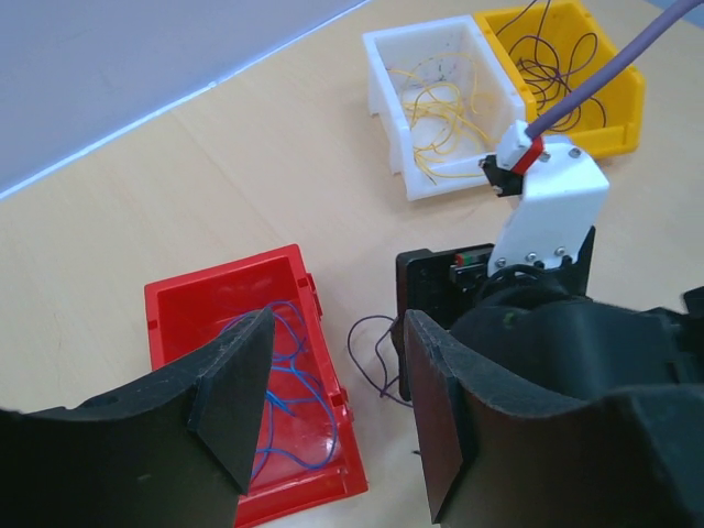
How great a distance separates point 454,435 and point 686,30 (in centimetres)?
70.4

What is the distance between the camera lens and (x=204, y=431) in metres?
0.086

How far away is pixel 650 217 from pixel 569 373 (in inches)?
15.23

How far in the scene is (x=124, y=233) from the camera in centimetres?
43.3

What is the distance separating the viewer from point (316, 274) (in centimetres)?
40.5

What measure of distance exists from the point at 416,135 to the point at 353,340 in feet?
0.796

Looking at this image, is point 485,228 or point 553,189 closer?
point 553,189

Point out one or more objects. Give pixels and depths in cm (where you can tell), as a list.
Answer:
- red bin (164, 312): 31.6 cm
- yellow bin (617, 116): 42.9 cm
- white bin (384, 66)

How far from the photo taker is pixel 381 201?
17.34 inches

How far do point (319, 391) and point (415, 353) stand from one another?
0.772ft

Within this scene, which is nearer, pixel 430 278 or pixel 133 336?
pixel 430 278

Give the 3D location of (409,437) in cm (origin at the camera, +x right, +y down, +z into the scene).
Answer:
(4.3, 13.1, 33.7)

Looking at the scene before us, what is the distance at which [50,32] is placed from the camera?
1.299ft

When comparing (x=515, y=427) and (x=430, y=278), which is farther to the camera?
(x=430, y=278)

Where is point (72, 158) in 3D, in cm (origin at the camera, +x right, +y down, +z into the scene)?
(-32.1, -12.6, 48.2)

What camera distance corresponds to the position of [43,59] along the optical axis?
1.338ft

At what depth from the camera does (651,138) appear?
18.39 inches

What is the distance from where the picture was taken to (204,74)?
1.720 feet
